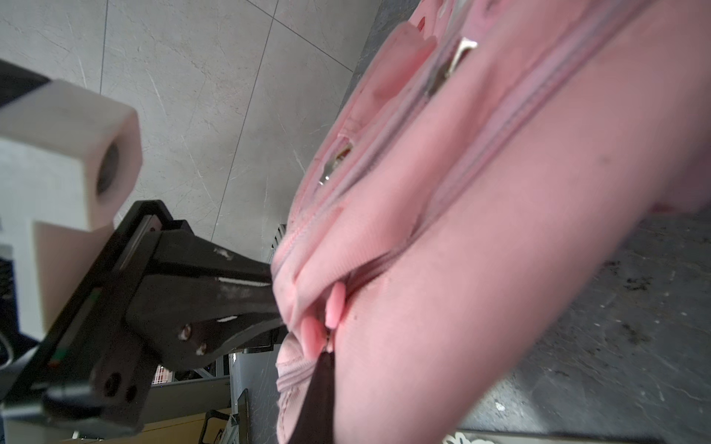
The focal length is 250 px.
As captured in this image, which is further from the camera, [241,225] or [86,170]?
[241,225]

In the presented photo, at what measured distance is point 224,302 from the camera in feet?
0.392

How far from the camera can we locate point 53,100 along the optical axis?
0.068m

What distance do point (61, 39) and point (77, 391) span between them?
24.43 inches

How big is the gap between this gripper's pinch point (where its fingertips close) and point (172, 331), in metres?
0.082

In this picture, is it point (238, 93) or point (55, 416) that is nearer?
point (55, 416)

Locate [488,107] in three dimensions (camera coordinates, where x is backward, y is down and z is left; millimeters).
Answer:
(-61, -26, -36)

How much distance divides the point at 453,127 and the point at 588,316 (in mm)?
220

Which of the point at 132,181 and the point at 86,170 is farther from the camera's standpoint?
the point at 132,181

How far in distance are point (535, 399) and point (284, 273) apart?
239 millimetres

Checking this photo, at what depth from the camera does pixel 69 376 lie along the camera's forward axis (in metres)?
0.091

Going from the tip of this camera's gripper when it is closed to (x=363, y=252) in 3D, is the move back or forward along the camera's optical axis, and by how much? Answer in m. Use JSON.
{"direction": "back", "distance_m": 0.018}

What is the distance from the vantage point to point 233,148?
0.617m

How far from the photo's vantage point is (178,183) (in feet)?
1.985

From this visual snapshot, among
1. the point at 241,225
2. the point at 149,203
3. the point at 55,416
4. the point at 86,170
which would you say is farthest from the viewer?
the point at 241,225

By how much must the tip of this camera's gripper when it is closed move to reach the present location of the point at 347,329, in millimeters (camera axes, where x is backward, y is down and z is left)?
(12, -17, -3)

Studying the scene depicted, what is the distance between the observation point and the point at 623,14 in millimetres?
51

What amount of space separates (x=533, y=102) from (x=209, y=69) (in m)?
0.630

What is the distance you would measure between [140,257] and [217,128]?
0.542 m

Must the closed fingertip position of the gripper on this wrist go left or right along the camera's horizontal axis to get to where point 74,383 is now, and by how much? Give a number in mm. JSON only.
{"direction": "left", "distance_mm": 94}

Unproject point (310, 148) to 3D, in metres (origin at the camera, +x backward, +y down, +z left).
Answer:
(-0.689, -0.189, 0.086)

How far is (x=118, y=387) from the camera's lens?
0.101 metres

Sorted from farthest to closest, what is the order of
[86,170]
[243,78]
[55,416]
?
[243,78] → [55,416] → [86,170]

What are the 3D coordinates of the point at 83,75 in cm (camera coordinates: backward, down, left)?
(-45.7, -25.2, 47.3)

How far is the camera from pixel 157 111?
524mm

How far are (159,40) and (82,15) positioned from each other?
107 millimetres

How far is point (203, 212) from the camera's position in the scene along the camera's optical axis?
0.661 meters
